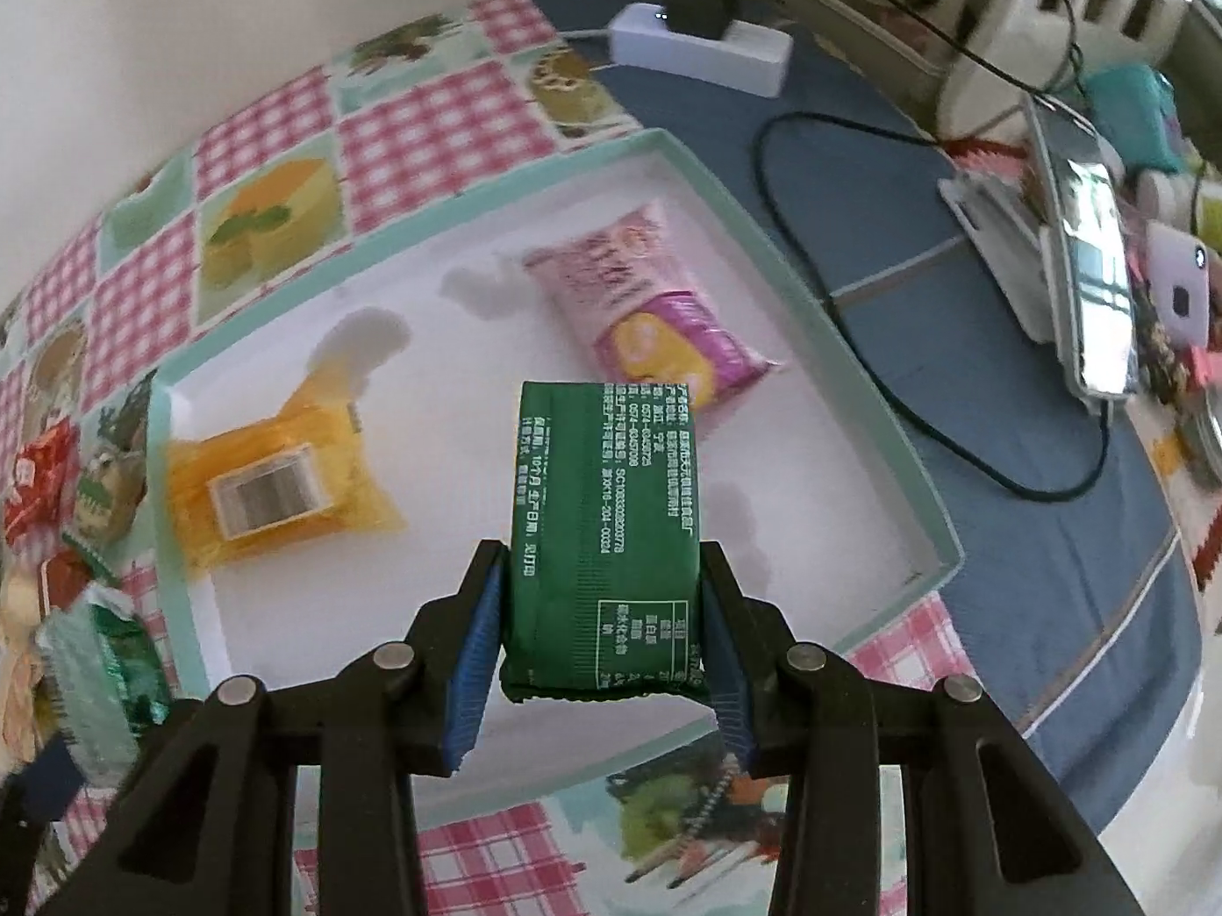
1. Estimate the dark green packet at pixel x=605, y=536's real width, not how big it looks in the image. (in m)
0.039m
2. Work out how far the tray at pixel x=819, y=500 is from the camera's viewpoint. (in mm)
191mm
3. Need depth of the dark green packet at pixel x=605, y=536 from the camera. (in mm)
110mm
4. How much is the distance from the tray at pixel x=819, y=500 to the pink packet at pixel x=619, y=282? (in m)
0.111m
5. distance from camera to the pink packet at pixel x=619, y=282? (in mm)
192mm
